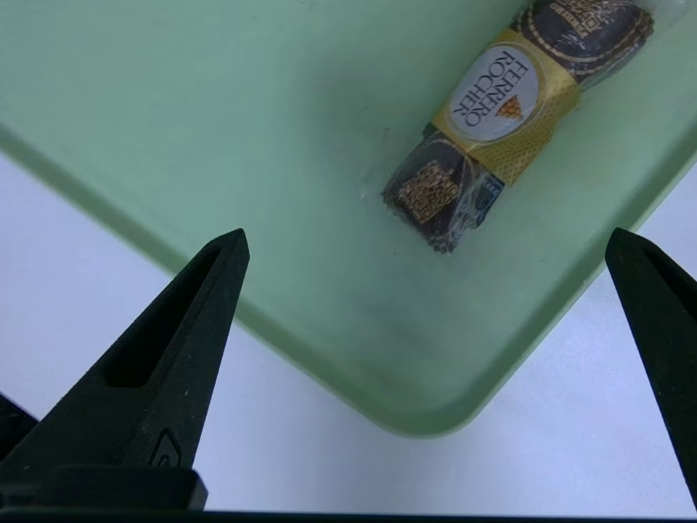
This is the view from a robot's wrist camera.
### Which of the spot at 605,25 or the spot at 490,303 is the shorter distance from the camera? Format: JSON
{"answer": "spot at 605,25"}

### Depth estimate for the spot at 682,83, please. (in cm) Format: JSON
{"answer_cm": 17.4}

### What's the distance to the spot at 589,277 from the camera position? (in cm) Format: JSON
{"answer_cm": 19.4}

### What distance is the spot at 1,308 from the camera at? (in cm) Format: JSON
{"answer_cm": 28.4}

### What's the length of the vector from the spot at 682,83 to the spot at 490,303? (in cm) Format: JSON
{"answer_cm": 11.8}

### Please tell me the depth of the spot at 395,316 as seen from the camera. (in cm) Format: JSON
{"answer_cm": 22.4}

### what depth is the spot at 672,497 at
(in cm) Format: JSON
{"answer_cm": 21.1}

### How far is the spot at 605,25 located from the spot at 589,277? (in cm) Format: JSON
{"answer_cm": 9.8}

